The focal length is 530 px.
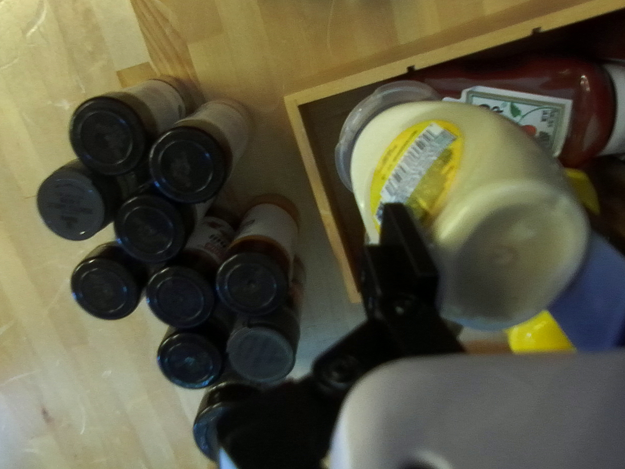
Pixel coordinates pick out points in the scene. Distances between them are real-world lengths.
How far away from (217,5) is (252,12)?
0.024 metres

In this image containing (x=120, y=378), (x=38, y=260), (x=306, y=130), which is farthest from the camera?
(x=120, y=378)

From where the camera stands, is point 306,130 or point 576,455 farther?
point 306,130

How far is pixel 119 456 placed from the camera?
51.3cm

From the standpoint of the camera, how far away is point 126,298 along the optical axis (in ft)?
1.051

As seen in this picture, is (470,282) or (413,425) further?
(470,282)

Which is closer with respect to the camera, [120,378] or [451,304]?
[451,304]

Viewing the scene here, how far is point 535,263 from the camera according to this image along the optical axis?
0.149 meters

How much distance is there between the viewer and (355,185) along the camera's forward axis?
0.710 feet

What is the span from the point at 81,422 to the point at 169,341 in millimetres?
241

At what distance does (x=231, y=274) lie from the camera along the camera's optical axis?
312 mm

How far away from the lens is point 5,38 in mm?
367

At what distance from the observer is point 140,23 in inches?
14.23

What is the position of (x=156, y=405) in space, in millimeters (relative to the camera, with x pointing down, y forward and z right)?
(159, 488, -146)

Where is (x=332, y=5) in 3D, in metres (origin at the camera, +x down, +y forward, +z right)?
(-0.153, 0.354, 0.013)

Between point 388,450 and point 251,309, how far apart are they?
0.254 m

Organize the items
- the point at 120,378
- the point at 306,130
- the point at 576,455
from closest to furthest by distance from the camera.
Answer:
the point at 576,455
the point at 306,130
the point at 120,378

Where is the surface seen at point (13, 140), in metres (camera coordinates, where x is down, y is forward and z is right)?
(-0.073, 0.396, -0.231)

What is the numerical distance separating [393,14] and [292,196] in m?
0.144

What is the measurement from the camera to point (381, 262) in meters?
0.137

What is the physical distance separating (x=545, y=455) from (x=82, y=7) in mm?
393

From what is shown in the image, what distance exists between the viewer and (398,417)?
0.073 m

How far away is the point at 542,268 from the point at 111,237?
0.355 metres
